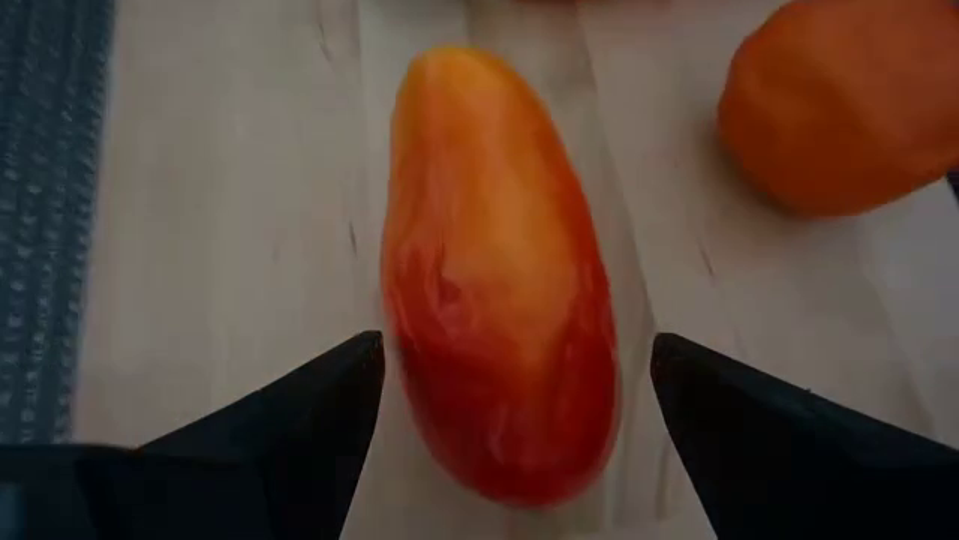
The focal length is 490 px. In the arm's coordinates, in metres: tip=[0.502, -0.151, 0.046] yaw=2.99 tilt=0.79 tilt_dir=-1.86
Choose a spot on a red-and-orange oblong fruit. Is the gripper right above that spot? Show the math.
Red-and-orange oblong fruit: at (495, 300)
Going straight down, the gripper lands at: (527, 359)
Offset right in the image ≈ -0.009 m
Offset up in the image ≈ 0.009 m
Image right, in the arm's axes = (cos(yaw), sin(yaw)) = (cos(2.99), sin(2.99)) = (-0.989, 0.151)
Image up, in the arm's axes = (-sin(yaw), cos(yaw)) = (-0.151, -0.989)
Move = offset right × image right + offset up × image up = -0.009 × (-0.989, 0.151) + 0.009 × (-0.151, -0.989) = (0.008, -0.010) m
New position = tip + move = (0.502, -0.151) + (0.008, -0.010) = (0.510, -0.161) m
Length of the move = √(0.008² + (-0.010)²) = 0.013 m
Lined up (within 0.02 m)? 0.013 < 0.02, so yes
